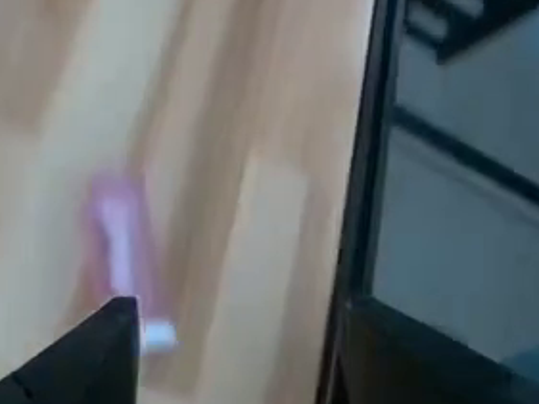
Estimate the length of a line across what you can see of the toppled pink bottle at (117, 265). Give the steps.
True span ≈ 2.6 cm
Opposite edges: (88, 272), (156, 257)
Span in the image = √((156 - 88)² + (272 - 257)²) = 70 px
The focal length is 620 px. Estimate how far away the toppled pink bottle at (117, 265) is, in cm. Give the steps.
Distance = focal length × true span / span in the image = 620 × 2.6 / 70 = 23.0 cm
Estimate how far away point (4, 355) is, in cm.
20.9
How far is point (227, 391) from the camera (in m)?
0.240
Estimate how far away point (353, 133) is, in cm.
30.9
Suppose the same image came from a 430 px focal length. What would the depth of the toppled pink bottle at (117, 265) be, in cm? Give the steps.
Distance = focal length × true span / span in the image = 430 × 2.6 / 70 = 16.0 cm
